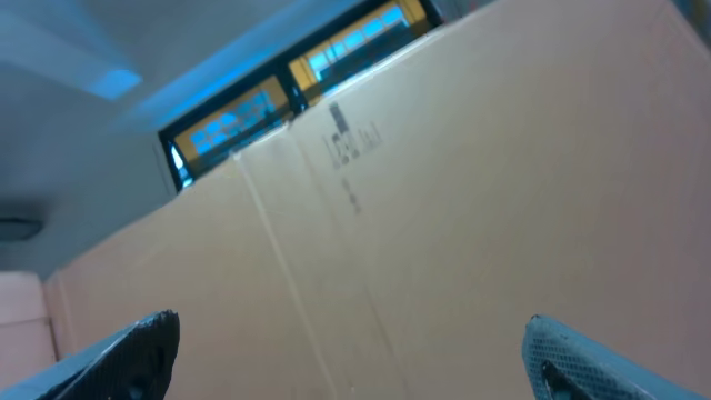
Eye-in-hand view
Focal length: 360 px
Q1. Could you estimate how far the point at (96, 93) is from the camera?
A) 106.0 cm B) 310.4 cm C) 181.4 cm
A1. C

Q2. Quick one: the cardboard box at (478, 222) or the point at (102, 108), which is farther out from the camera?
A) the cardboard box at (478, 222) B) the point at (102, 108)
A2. B

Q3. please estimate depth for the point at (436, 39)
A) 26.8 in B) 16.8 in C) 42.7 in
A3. A

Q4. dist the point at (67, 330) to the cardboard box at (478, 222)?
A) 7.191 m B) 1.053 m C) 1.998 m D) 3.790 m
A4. B

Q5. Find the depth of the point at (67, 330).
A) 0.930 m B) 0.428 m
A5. A

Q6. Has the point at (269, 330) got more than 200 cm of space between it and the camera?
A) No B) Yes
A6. A

